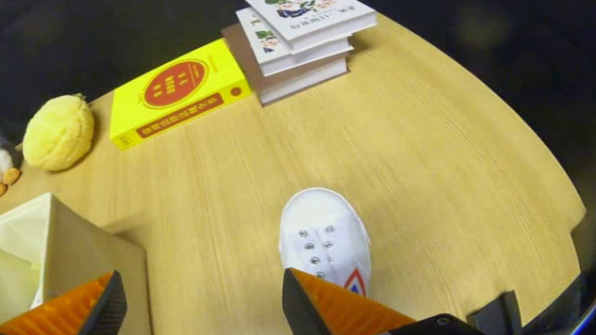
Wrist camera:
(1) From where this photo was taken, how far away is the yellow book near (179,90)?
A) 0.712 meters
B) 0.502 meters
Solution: B)
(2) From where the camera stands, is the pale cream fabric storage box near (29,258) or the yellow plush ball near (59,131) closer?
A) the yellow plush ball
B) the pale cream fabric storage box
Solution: B)
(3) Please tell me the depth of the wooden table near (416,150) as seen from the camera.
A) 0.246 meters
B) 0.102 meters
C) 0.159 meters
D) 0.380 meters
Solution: D)
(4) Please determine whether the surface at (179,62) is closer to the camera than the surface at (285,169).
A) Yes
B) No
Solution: B)
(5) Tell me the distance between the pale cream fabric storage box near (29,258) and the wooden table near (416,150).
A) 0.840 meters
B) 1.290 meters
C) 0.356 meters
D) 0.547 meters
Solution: D)
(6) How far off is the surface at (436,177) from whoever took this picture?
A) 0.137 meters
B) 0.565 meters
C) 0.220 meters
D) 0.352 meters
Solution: D)
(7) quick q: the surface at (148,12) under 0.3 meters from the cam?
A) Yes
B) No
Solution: B)
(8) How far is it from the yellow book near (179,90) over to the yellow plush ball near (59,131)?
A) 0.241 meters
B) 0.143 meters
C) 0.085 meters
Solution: A)
